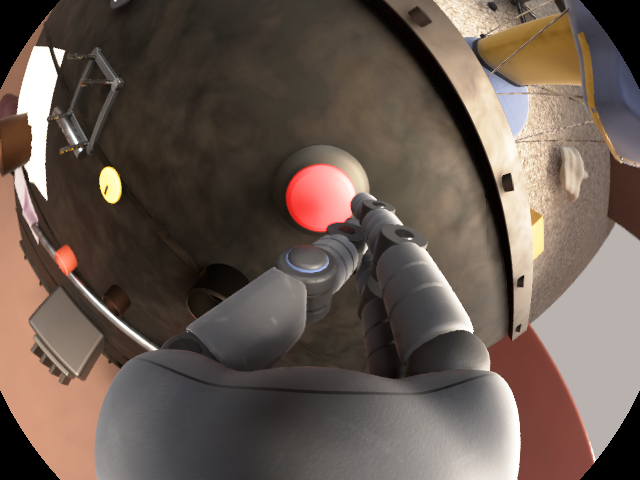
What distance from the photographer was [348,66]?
0.17m

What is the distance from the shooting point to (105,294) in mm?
303

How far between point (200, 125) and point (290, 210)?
0.500 ft

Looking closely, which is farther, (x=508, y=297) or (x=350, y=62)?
(x=508, y=297)

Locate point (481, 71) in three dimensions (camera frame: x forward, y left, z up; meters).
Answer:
(0.133, -0.179, 0.186)

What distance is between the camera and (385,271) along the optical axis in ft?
0.26

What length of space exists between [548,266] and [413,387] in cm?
255.6

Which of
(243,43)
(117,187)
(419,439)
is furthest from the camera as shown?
(117,187)

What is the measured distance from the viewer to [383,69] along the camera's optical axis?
0.550ft

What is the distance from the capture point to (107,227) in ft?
0.87

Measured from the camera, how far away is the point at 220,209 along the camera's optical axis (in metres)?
0.25

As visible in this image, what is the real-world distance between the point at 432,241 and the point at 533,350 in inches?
36.32

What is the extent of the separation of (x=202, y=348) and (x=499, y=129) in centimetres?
31.3

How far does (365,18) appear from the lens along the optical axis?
5.36 inches

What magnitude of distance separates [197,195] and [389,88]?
0.26 m

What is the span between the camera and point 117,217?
0.26 metres

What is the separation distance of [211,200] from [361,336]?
33.7cm

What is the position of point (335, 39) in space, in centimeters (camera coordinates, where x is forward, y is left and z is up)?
(15.3, -1.6, 21.0)

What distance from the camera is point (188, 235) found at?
0.27 meters

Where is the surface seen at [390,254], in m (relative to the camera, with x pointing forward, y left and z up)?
(0.082, -0.028, -0.006)

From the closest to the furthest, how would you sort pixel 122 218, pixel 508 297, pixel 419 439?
pixel 419 439
pixel 122 218
pixel 508 297

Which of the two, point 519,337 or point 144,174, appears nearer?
point 144,174

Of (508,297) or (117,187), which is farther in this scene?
(508,297)
